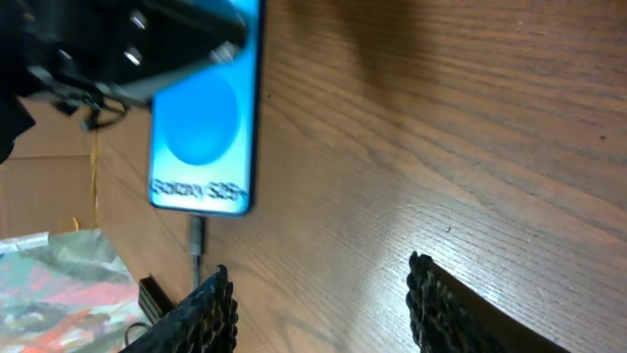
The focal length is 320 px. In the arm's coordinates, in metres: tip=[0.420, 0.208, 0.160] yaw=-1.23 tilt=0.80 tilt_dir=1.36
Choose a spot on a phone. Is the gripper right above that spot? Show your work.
Phone: at (206, 119)
Where the gripper would land: (470, 219)
Error right in the image: about -0.103 m
Error up in the image: about 0.063 m
Image right, in the arm's axes = (cos(yaw), sin(yaw)) = (cos(-1.23), sin(-1.23)) = (0.334, -0.942)
Image up, in the arm's axes = (-sin(yaw), cos(yaw)) = (0.942, 0.334)
Move = error right * image right + error up * image up = -0.103 * (0.334, -0.942) + 0.063 * (0.942, 0.334) = (0.025, 0.118) m
Goal = tip + move = (0.420, 0.208) + (0.025, 0.118) = (0.445, 0.326) m
Length of the move = sqrt(0.025^2 + 0.118^2) = 0.121 m
Lined up (within 0.02 m)? 0.121 >= 0.02, so no
